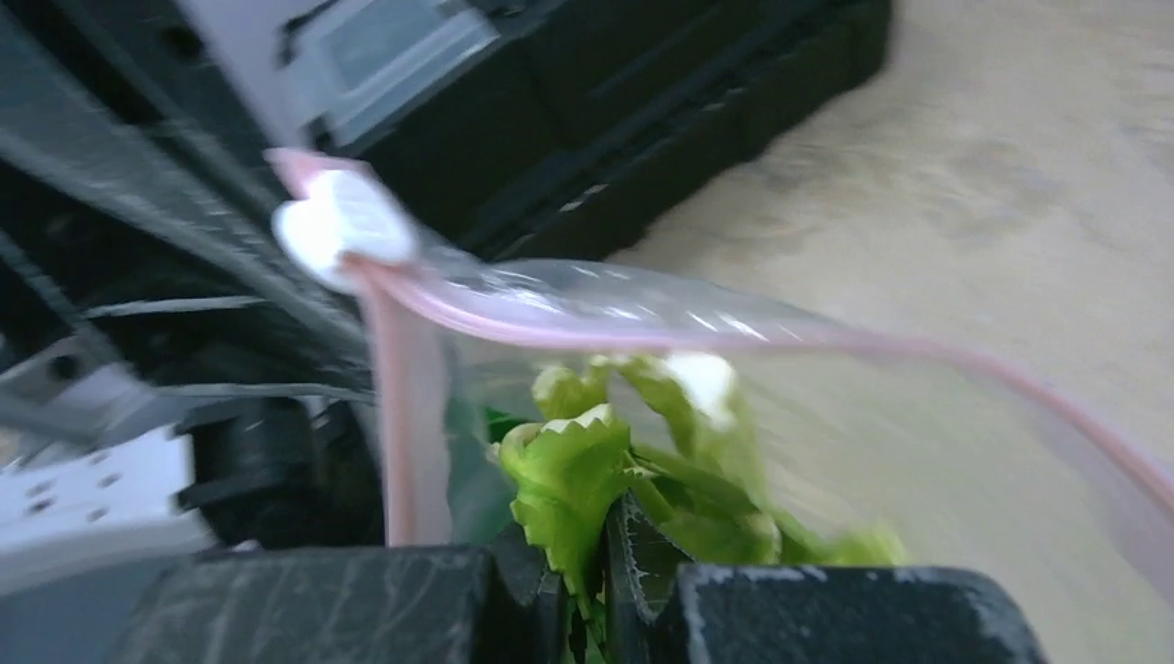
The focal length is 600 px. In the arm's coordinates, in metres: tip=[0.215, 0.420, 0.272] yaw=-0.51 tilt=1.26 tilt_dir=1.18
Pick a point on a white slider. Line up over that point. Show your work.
White slider: at (348, 220)
Spot straight below the gripper: (737, 592)
Error right in the picture ~ -0.002 m
Error up in the picture ~ 0.014 m
Picture right, in the arm's axes = (cos(yaw), sin(yaw)) = (cos(-0.51), sin(-0.51)) = (0.873, -0.488)
Picture up, in the arm's axes = (-sin(yaw), cos(yaw)) = (0.488, 0.873)
Move = error right * picture right + error up * picture up = -0.002 * (0.873, -0.488) + 0.014 * (0.488, 0.873) = (0.005, 0.013) m
Target = tip + move = (0.215, 0.420) + (0.005, 0.013) = (0.220, 0.433) m
Distance to move = sqrt(0.005**2 + 0.013**2) = 0.014 m
Lined up before moving (within 0.02 m)? 0.014 < 0.02, so yes
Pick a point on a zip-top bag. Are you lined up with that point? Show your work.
Zip-top bag: at (813, 443)
Spot straight below the gripper: (737, 592)
Error right in the picture ~ 0.058 m
Error up in the picture ~ 0.081 m
Picture right, in the arm's axes = (cos(yaw), sin(yaw)) = (cos(-0.51), sin(-0.51)) = (0.873, -0.488)
Picture up, in the arm's axes = (-sin(yaw), cos(yaw)) = (0.488, 0.873)
Move = error right * picture right + error up * picture up = 0.058 * (0.873, -0.488) + 0.081 * (0.488, 0.873) = (0.090, 0.042) m
Target = tip + move = (0.215, 0.420) + (0.090, 0.042) = (0.305, 0.462) m
Distance to move = sqrt(0.090**2 + 0.042**2) = 0.099 m
Lined up (within 0.02 m)? 0.099 >= 0.02, so no
